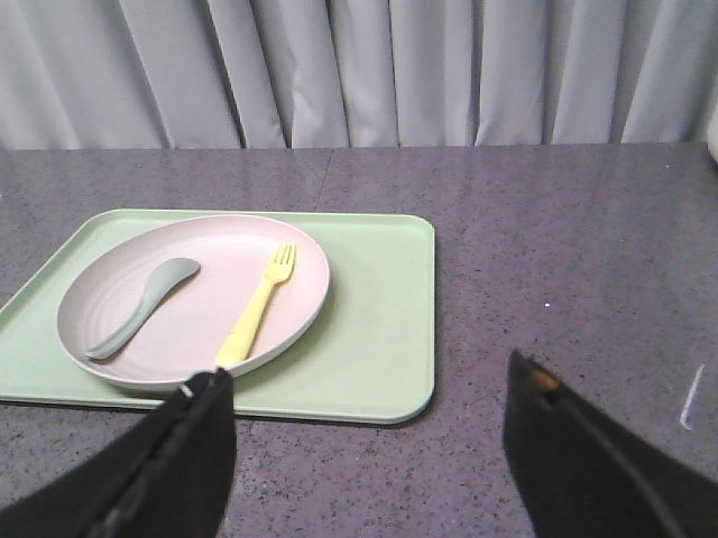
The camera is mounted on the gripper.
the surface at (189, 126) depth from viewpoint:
77.3 centimetres
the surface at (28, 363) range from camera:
44.6 centimetres
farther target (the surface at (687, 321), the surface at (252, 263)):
the surface at (252, 263)
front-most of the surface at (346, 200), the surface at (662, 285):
the surface at (662, 285)
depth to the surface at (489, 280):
50.8 centimetres
